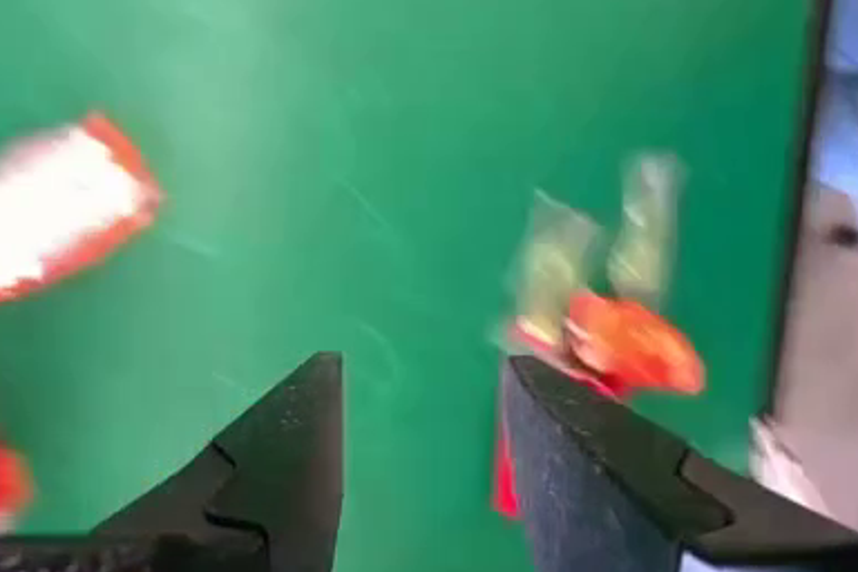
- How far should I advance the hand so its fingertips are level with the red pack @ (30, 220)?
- Roughly 5.2 in.
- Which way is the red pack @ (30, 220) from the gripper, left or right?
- Left for the red pack @ (30, 220).
